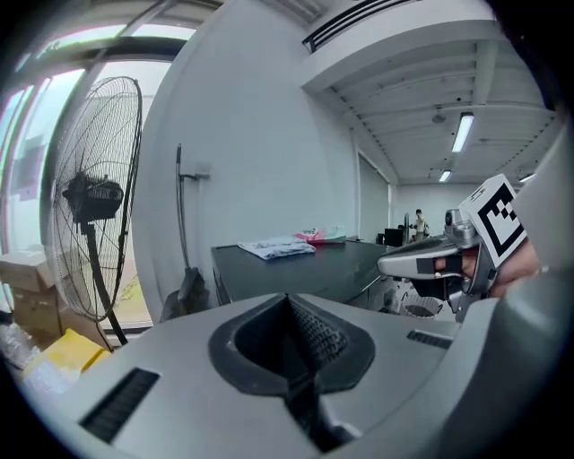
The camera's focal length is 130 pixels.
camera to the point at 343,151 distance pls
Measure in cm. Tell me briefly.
From the viewpoint of this photo, the point at 343,151 is 181.3 cm away.
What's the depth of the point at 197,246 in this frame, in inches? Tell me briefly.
The camera is separated from the point at 197,246 by 28.8 in.
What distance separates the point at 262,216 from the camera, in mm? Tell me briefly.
The range from the camera to the point at 262,216 is 1009 mm.
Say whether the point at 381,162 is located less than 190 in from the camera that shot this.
Yep
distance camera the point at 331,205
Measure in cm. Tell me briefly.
Along the camera's viewing axis, the point at 331,205 is 160.8 cm out.
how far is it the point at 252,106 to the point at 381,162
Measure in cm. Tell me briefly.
The real-world distance between the point at 252,106 and the point at 381,162 is approximately 396.5 cm.
